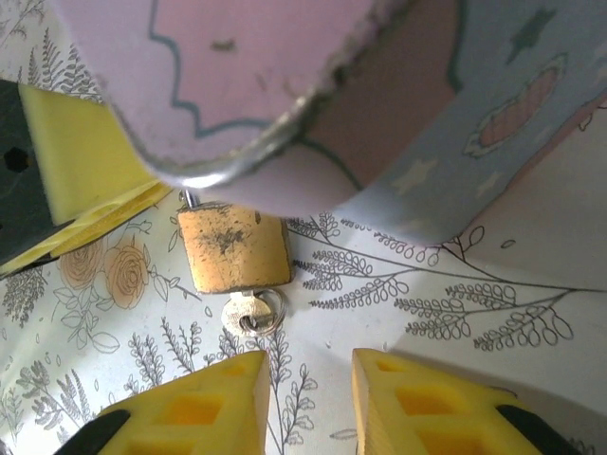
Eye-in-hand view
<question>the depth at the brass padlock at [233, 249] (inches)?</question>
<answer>4.1 in</answer>
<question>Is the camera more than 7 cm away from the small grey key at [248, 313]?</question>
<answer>yes</answer>
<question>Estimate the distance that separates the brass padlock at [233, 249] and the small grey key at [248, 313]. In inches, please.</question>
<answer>1.1 in</answer>
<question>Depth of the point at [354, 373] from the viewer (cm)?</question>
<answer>9.1 cm</answer>
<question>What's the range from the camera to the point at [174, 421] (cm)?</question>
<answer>7.1 cm</answer>
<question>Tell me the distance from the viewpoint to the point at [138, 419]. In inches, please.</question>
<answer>2.4 in</answer>
